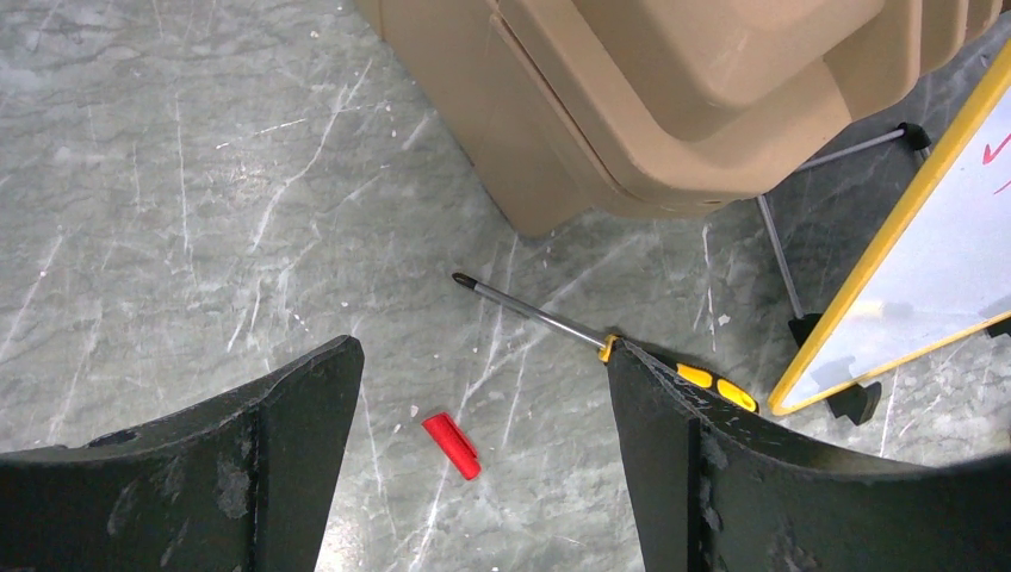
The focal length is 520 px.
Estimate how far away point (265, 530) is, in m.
0.09
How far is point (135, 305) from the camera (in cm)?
27.0
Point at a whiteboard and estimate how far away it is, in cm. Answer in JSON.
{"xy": [924, 292], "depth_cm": 25.9}
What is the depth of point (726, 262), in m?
0.34
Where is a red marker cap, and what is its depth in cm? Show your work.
Pixel: (454, 443)
Opposite edges: (433, 416), (478, 474)
Apparent size = √((478 − 433)² + (474 − 416)²) = 73 px
Real size ≈ 4.1 cm
Distance = focal length × real size / apparent size = 520 × 4.1 / 73 = 29.2 cm
